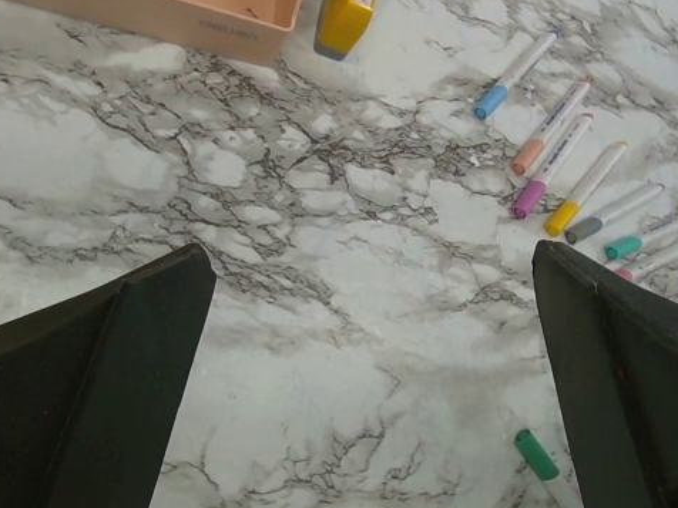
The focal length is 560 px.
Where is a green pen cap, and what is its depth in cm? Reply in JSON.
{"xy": [527, 444], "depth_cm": 33.8}
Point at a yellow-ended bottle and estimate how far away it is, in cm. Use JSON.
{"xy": [346, 10], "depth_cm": 32.2}
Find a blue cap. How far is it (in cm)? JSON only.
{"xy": [496, 96], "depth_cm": 40.7}
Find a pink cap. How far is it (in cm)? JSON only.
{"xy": [533, 191], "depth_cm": 39.8}
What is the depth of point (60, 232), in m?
0.260
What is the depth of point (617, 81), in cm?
50.1
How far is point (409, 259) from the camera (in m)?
0.344
